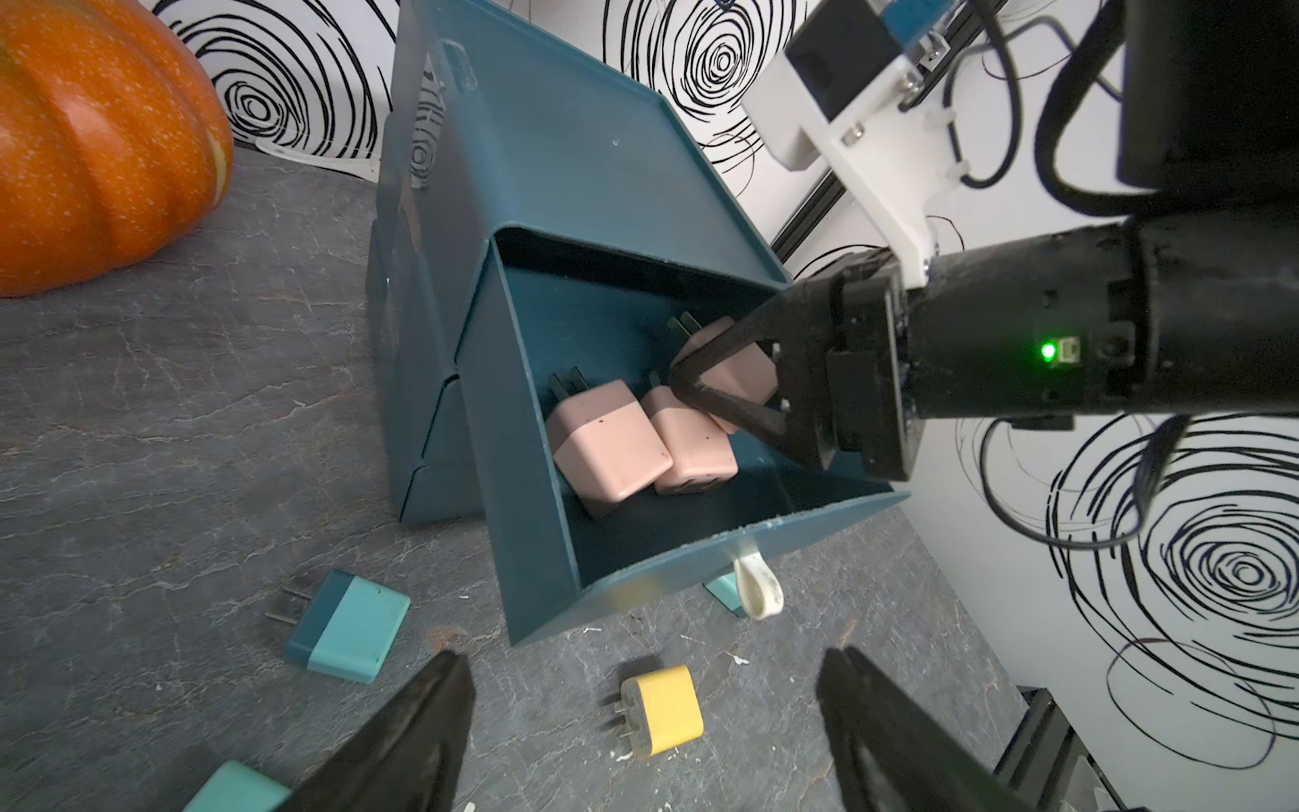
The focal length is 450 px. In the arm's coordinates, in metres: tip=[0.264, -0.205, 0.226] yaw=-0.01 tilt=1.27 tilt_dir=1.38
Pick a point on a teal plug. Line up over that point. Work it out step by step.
Teal plug: pixel (340, 641)
Where the gripper would land: (422, 786)
Gap right in the picture ≈ -0.060 m
Gap up in the picture ≈ 0.049 m
Picture right, in the arm's axes = (cos(yaw), sin(yaw)) = (cos(-0.01), sin(-0.01)) = (1.000, -0.010)
Picture up, in the arm's axes = (-sin(yaw), cos(yaw)) = (0.010, 1.000)
Move = gap right × picture right + gap up × picture up = -0.060 × (1.000, -0.010) + 0.049 × (0.010, 1.000) = (-0.060, 0.050) m
New position = tip + move = (0.264, -0.205) + (-0.060, 0.050) = (0.204, -0.155) m
Length of the move = √((-0.060)² + 0.050²) = 0.078 m
Lined up before the move (within 0.02 m)? 0.078 ≥ 0.02, so no
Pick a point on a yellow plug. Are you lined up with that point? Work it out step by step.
Yellow plug: pixel (665, 720)
Where the gripper would land: (422, 786)
Gap right in the picture ≈ 0.132 m
Gap up in the picture ≈ 0.035 m
Picture right, in the arm's axes = (cos(yaw), sin(yaw)) = (cos(-0.01), sin(-0.01)) = (1.000, -0.010)
Picture up, in the arm's axes = (-sin(yaw), cos(yaw)) = (0.010, 1.000)
Move = gap right × picture right + gap up × picture up = 0.132 × (1.000, -0.010) + 0.035 × (0.010, 1.000) = (0.132, 0.034) m
New position = tip + move = (0.264, -0.205) + (0.132, 0.034) = (0.396, -0.171) m
Length of the move = √(0.132² + 0.034²) = 0.136 m
Lined up (within 0.02 m)? 0.136 ≥ 0.02, so no
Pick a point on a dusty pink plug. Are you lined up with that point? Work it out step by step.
Dusty pink plug: pixel (692, 435)
Where the gripper would land: (422, 786)
Gap right in the picture ≈ 0.052 m
Gap up in the picture ≈ 0.113 m
Picture right, in the arm's axes = (cos(yaw), sin(yaw)) = (cos(-0.01), sin(-0.01)) = (1.000, -0.010)
Picture up, in the arm's axes = (-sin(yaw), cos(yaw)) = (0.010, 1.000)
Move = gap right × picture right + gap up × picture up = 0.052 × (1.000, -0.010) + 0.113 × (0.010, 1.000) = (0.053, 0.112) m
New position = tip + move = (0.264, -0.205) + (0.053, 0.112) = (0.317, -0.093) m
Length of the move = √(0.053² + 0.112²) = 0.124 m
Lined up (within 0.02 m)? 0.124 ≥ 0.02, so no
